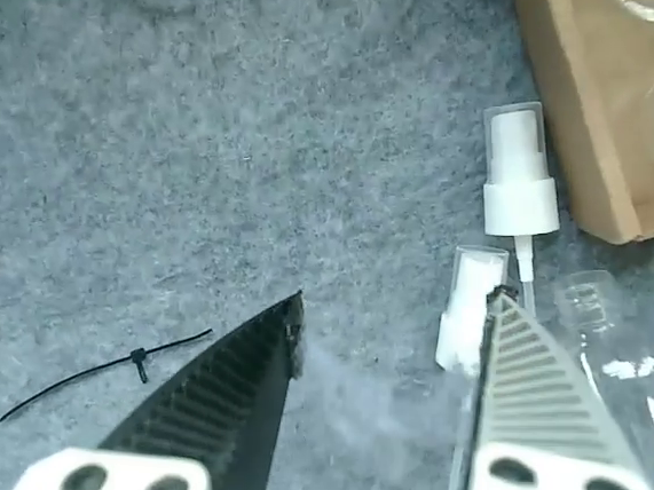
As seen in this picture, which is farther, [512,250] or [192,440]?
[512,250]

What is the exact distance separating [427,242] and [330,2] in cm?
9.1

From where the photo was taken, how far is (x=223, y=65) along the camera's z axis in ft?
0.621

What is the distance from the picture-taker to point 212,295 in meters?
0.204

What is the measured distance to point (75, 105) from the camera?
0.657 feet

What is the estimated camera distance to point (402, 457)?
0.668 ft

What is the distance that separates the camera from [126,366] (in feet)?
0.706

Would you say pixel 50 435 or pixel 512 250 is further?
pixel 50 435

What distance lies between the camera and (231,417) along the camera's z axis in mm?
93

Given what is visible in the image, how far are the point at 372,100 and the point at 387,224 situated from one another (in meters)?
0.045

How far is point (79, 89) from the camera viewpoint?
199mm

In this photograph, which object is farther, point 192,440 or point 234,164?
point 234,164

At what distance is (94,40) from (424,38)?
0.124 m

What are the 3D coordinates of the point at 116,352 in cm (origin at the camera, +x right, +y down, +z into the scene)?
(-8.8, 4.4, 21.5)

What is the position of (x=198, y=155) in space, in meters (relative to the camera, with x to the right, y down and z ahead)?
(-0.049, -0.034, 0.196)

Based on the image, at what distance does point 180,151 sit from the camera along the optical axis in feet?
0.646
